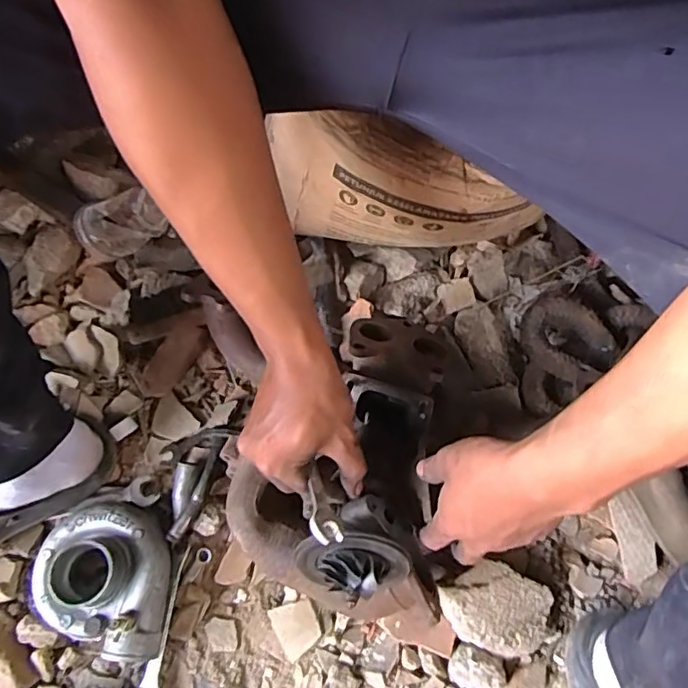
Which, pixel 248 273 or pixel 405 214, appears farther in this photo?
pixel 405 214

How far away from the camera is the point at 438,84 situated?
0.330 meters

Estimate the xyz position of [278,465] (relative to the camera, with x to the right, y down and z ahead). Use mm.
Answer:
(-48, 89, 415)

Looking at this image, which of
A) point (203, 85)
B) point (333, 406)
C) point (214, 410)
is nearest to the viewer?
point (203, 85)

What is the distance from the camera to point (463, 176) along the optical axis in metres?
0.494

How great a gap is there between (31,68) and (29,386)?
262 millimetres

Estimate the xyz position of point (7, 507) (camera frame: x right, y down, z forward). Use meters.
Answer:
(-0.307, 0.149, 0.515)

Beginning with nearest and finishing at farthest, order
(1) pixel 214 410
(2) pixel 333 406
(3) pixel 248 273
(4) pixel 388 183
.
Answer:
(3) pixel 248 273, (2) pixel 333 406, (4) pixel 388 183, (1) pixel 214 410

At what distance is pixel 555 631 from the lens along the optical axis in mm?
545

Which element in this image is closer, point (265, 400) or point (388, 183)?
point (265, 400)

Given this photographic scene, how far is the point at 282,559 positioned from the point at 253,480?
0.075m

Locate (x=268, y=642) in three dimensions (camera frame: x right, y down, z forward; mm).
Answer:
(-74, 295, 557)

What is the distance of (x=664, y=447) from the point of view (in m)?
0.279

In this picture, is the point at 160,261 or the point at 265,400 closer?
the point at 265,400

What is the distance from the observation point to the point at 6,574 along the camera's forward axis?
0.567 meters

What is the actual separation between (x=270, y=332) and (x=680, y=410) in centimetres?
24.9

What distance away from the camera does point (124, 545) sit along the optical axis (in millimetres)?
563

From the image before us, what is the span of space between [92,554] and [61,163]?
0.456 meters

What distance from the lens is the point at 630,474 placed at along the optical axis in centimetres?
30.2

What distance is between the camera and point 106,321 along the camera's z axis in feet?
2.141

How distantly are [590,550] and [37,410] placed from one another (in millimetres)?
553

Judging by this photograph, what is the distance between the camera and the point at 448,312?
2.135 ft

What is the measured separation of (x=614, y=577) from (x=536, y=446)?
34.0 cm
